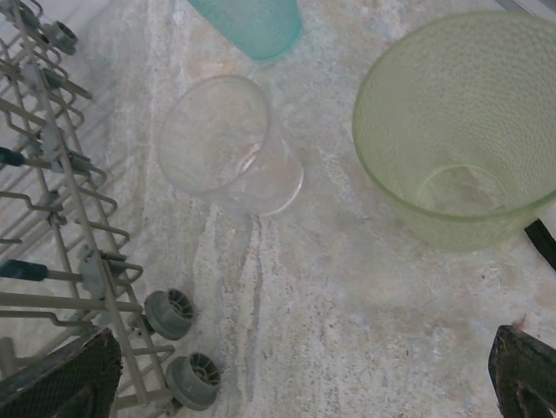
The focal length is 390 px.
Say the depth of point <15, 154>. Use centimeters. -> Roughly 23.4 cm.
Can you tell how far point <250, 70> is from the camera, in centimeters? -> Looks like 32.3 cm.
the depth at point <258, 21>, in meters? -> About 0.268 m.
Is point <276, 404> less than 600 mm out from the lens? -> yes
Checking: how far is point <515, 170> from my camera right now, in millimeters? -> That's 203 mm.
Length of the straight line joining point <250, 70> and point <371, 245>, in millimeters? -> Best guess: 182 mm.
